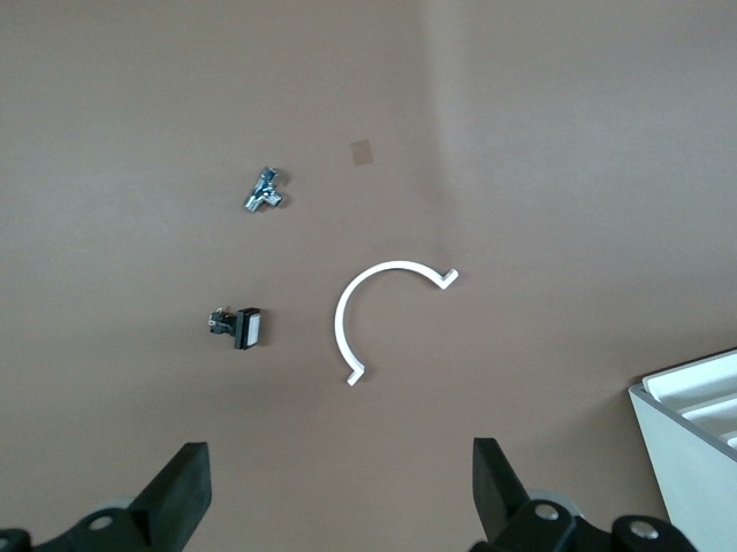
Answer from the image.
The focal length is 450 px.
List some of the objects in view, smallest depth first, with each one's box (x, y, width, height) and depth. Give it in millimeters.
white plastic bin: [630, 350, 107, 202]; 496 mm
white curved plastic part: [334, 260, 124, 126]; 564 mm

